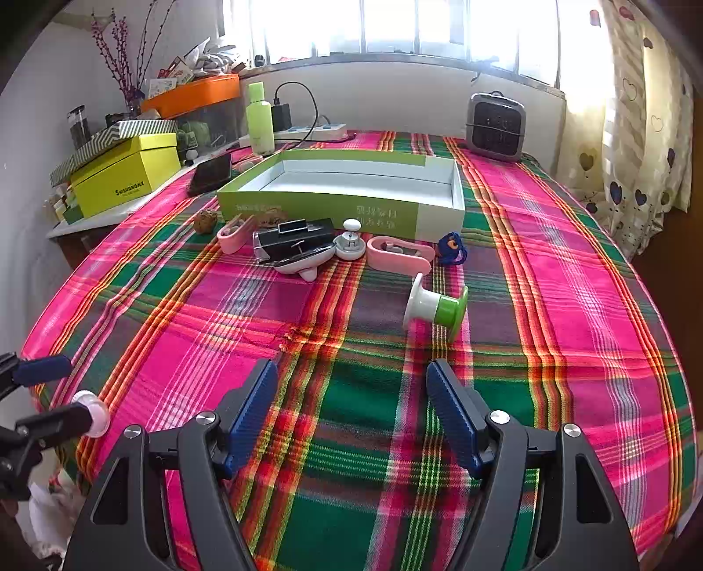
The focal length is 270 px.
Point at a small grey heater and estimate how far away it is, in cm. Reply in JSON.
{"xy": [494, 117], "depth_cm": 37.4}
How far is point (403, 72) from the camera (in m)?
0.516
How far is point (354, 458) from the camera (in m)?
0.107
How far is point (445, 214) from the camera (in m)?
0.196
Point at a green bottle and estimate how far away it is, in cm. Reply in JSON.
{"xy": [259, 121], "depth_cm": 42.0}
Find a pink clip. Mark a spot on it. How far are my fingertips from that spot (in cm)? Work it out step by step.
Where the fingertips would meet: pixel (351, 369), depth ~ 12.9 cm
Pink clip: pixel (382, 258), depth ~ 19.0 cm
Ahead = object depth - fingertip depth = 19.0 - 12.9 = 6.1 cm
Right of the fingertips ~ 2.2 cm
Down from the fingertips ~ -6.2 cm
Distance = sqrt(ahead**2 + right**2 + down**2) = sqrt(6.1**2 + 2.2**2 + (-6.2)**2) = 9.0 cm
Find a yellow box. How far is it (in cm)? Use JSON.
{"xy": [132, 169], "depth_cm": 36.7}
